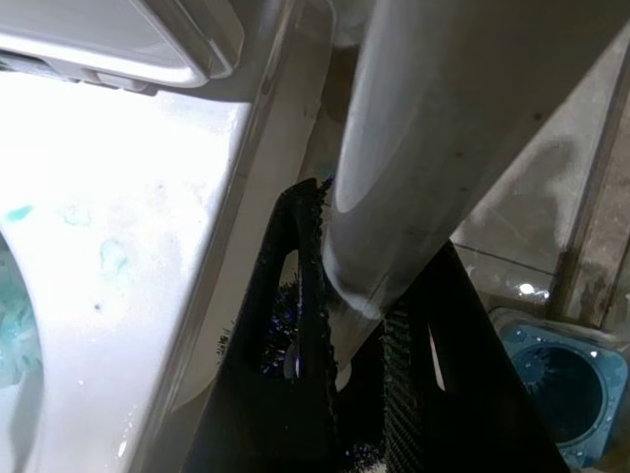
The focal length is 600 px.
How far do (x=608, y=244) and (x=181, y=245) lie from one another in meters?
0.473

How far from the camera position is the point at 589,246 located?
62.7 cm

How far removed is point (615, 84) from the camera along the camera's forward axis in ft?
2.129

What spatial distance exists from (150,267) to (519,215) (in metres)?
0.465

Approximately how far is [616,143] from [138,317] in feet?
1.751

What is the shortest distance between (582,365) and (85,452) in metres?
0.390

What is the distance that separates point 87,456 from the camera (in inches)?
12.10

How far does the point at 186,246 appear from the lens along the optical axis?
30.9 centimetres

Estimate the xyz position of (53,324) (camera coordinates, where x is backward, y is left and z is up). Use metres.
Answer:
(-0.312, 0.138, -0.046)

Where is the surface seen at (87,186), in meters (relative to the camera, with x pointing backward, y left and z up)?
(-0.311, 0.120, 0.026)

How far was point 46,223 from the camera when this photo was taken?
312 millimetres

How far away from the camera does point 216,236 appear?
1.051ft

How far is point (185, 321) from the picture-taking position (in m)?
0.315

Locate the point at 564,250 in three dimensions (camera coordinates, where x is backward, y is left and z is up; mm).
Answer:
(-650, -262, -14)

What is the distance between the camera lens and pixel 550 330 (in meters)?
0.524

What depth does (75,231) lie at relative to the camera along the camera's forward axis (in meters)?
0.312
